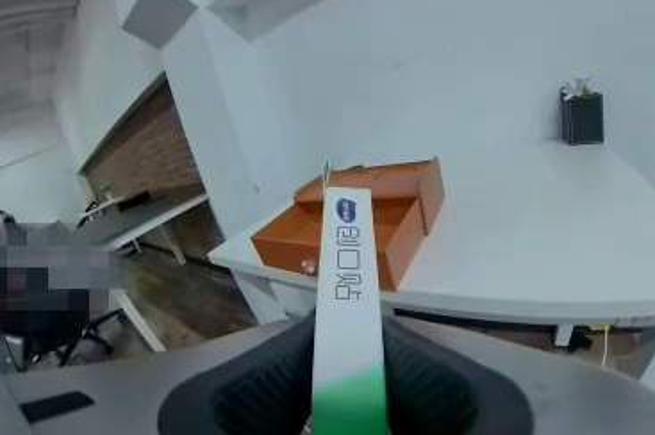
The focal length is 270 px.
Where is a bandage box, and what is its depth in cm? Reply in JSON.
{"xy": [347, 321], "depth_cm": 9.5}
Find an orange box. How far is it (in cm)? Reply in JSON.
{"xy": [400, 243], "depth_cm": 34.7}
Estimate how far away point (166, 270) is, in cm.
255.0
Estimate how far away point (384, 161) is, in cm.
102.4
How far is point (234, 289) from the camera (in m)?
1.934
